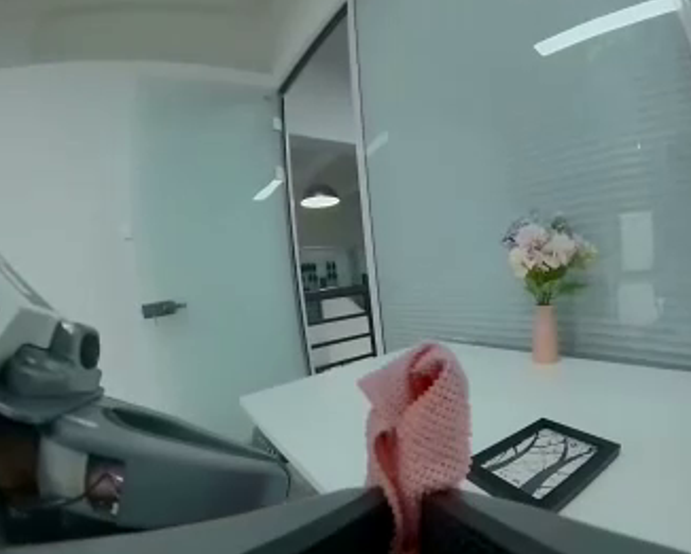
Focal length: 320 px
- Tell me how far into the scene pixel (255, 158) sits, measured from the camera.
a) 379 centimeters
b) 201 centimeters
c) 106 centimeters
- b
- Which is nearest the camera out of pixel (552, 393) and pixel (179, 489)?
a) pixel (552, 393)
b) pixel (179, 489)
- b
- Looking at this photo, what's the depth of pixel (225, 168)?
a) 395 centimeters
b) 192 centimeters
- b
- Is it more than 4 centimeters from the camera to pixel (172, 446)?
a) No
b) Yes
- b
